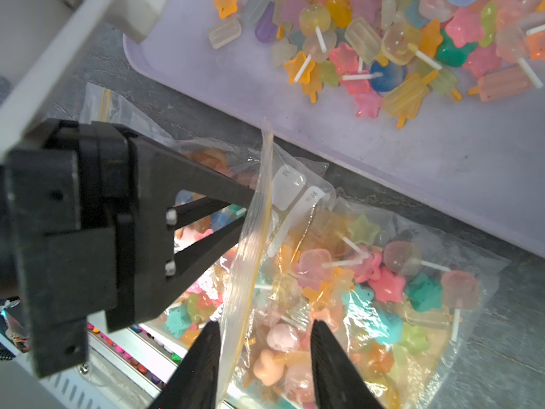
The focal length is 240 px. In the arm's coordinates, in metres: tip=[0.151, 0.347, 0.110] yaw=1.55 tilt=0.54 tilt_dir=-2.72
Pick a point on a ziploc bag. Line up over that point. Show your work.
Ziploc bag: pixel (358, 269)
Going straight down, the gripper lands at: (289, 282)
Gap right in the image ≈ 0.045 m
Gap up in the image ≈ 0.010 m
Image right, in the arm's axes = (cos(yaw), sin(yaw)) = (cos(1.55), sin(1.55)) = (0.021, 1.000)
Image up, in the arm's axes = (-sin(yaw), cos(yaw)) = (-1.000, 0.021)
Move = gap right × image right + gap up × image up = 0.045 × (0.021, 1.000) + 0.010 × (-1.000, 0.021) = (-0.009, 0.045) m
Target = tip + move = (0.151, 0.347) + (-0.009, 0.045) = (0.142, 0.392) m
Distance to move = √((-0.009)² + 0.045²) = 0.046 m
Lined up before the move (within 0.02 m)? 0.046 ≥ 0.02, so no
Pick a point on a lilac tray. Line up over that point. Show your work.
Lilac tray: pixel (504, 164)
Going straight down, the gripper lands at: (289, 282)
Gap right in the image ≈ 0.135 m
Gap up in the image ≈ 0.075 m
Image right, in the arm's axes = (cos(yaw), sin(yaw)) = (cos(1.55), sin(1.55)) = (0.021, 1.000)
Image up, in the arm's axes = (-sin(yaw), cos(yaw)) = (-1.000, 0.021)
Move = gap right × image right + gap up × image up = 0.135 × (0.021, 1.000) + 0.075 × (-1.000, 0.021) = (-0.072, 0.137) m
Target = tip + move = (0.151, 0.347) + (-0.072, 0.137) = (0.079, 0.484) m
Distance to move = √((-0.072)² + 0.137²) = 0.155 m
Lined up before the move (within 0.02 m)? 0.155 ≥ 0.02, so no
